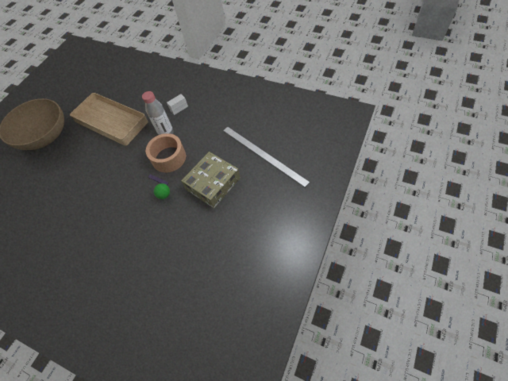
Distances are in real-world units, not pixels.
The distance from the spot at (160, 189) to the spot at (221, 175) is 15.4cm.
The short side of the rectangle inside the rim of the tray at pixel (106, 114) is 10.2cm.
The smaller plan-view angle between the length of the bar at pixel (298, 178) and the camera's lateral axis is 43 degrees.
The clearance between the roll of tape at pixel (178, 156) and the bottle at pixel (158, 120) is 2.5cm.
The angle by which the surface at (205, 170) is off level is 0 degrees.
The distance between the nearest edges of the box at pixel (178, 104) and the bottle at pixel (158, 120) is 4.6cm.
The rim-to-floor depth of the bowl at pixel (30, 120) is 5.9cm.
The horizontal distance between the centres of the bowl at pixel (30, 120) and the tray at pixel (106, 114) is 20.8cm.
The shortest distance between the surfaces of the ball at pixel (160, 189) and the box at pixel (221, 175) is 3.7cm.
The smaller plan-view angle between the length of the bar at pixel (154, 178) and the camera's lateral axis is 28 degrees.
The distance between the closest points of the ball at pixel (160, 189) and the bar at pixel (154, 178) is 1.2cm.
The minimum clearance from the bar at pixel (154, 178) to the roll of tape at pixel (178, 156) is 1.9cm.
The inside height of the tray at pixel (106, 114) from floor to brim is 2.8cm.
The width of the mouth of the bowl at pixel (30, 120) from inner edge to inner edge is 17.0cm.
